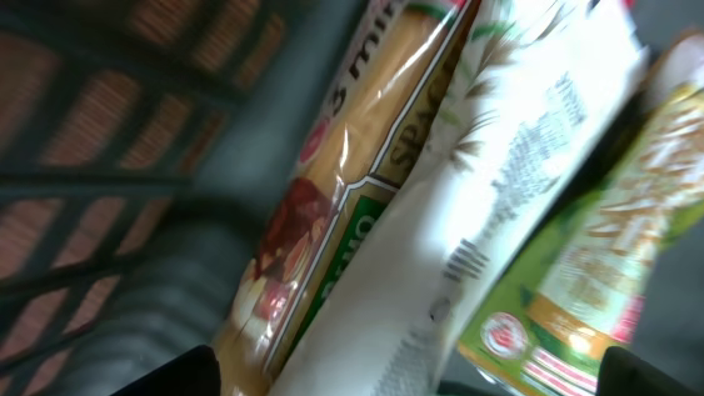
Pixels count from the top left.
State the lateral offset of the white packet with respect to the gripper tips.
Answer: It's 0.4 centimeters right.
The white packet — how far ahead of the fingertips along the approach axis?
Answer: It's 1.0 centimeters.
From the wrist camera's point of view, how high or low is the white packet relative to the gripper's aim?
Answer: 0.8 centimeters up.
